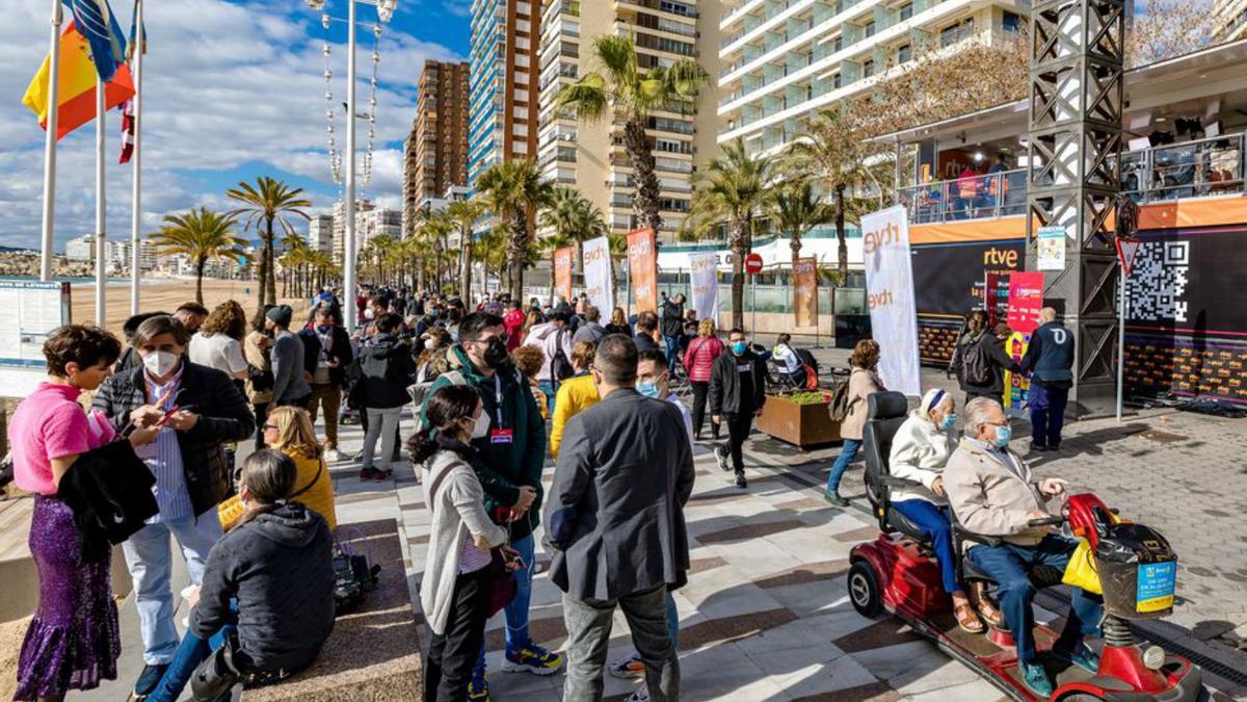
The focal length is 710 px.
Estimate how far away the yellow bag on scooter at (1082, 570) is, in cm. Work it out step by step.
Edge pixels: (1083, 538), (1083, 590)
True size ≈ 24.6 cm
Size in pixels = 590 − 538 = 52 px
Distance = focal length × true size ÷ size in pixels = 710 × 24.6 ÷ 52 = 335.9 cm
